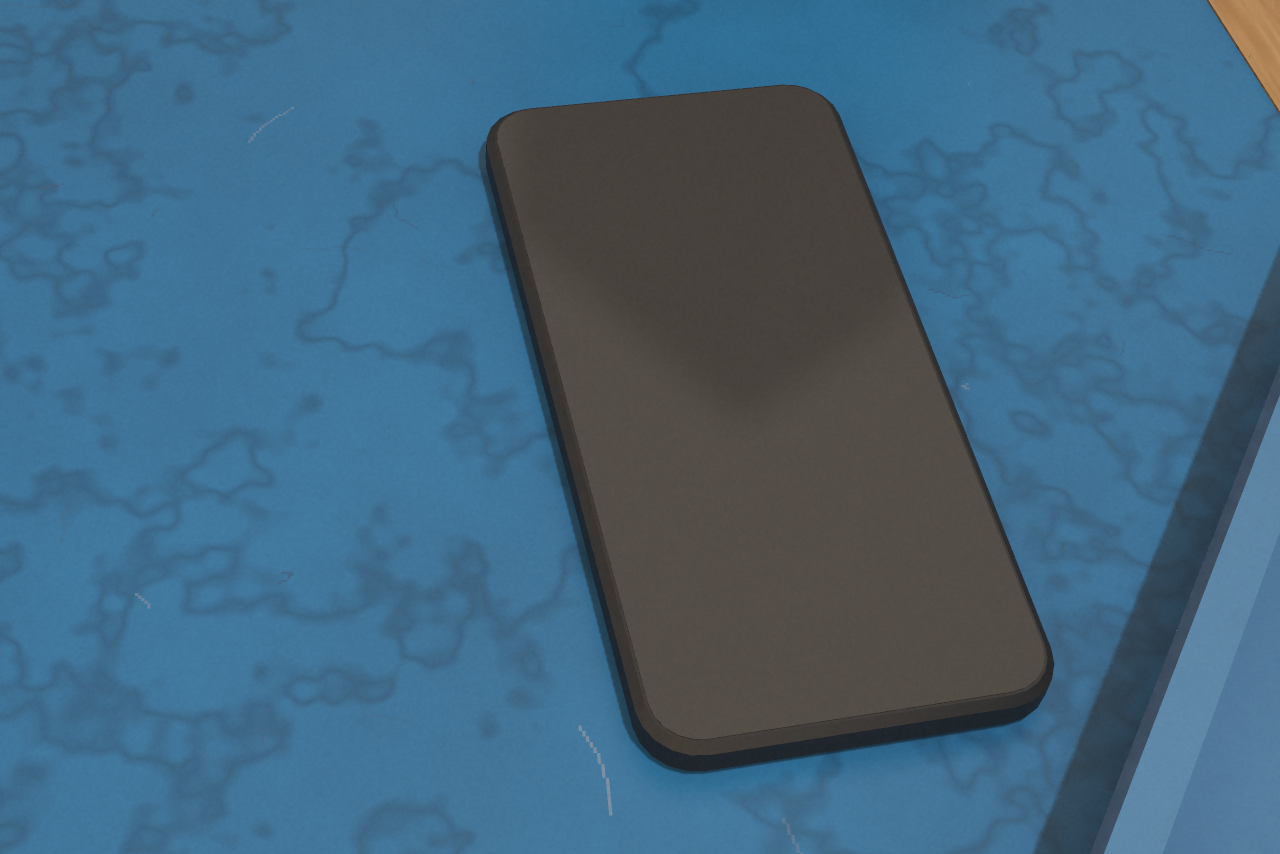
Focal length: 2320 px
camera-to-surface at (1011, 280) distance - 17.7 inches.
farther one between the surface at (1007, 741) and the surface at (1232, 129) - The surface at (1232, 129).
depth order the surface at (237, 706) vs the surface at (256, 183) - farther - The surface at (256, 183).
